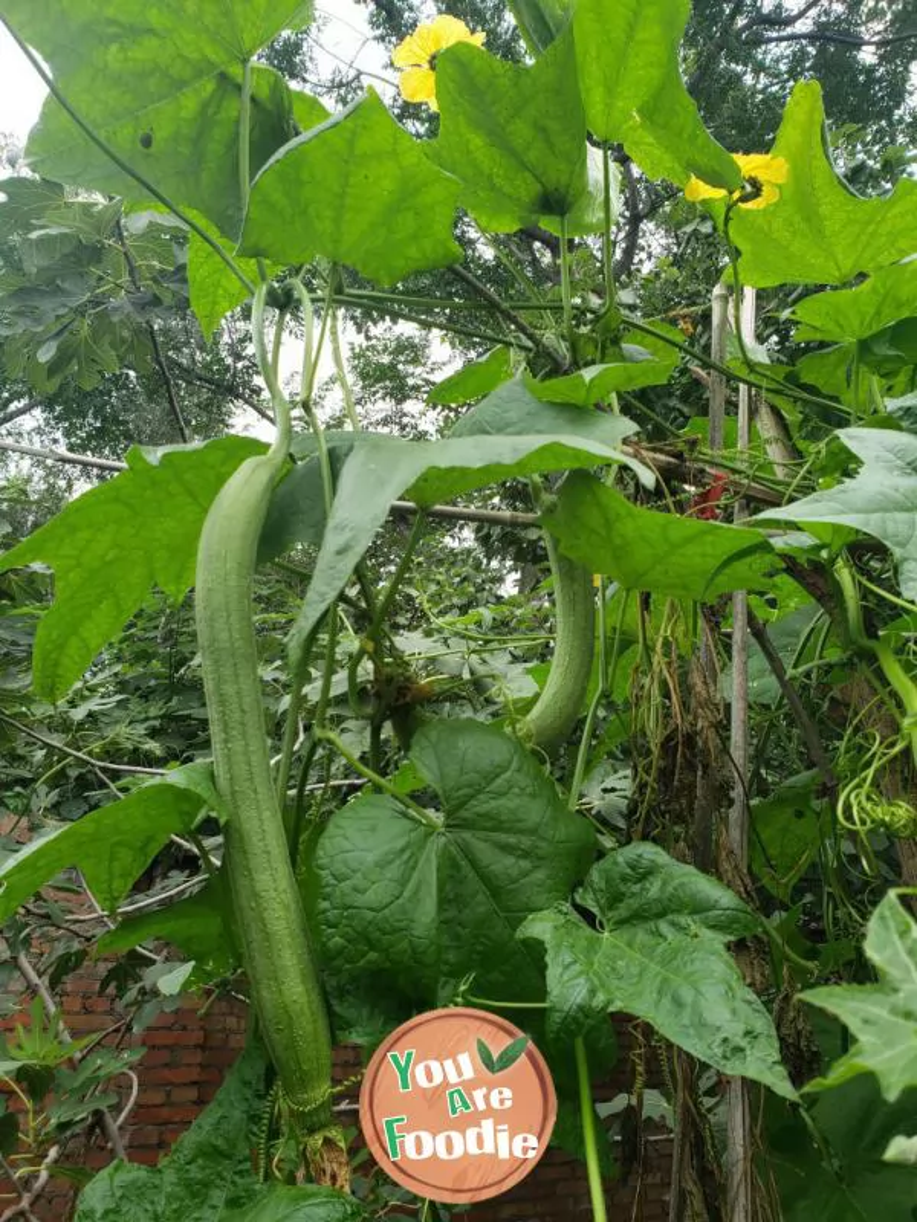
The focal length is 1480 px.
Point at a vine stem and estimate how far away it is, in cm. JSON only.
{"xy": [378, 779], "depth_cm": 104.6}
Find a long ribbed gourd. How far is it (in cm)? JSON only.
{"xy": [257, 796], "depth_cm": 95.7}
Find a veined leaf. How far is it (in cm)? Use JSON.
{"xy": [450, 869], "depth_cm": 103.8}
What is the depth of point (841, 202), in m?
1.361
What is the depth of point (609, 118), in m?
1.242
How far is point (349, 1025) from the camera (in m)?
1.003
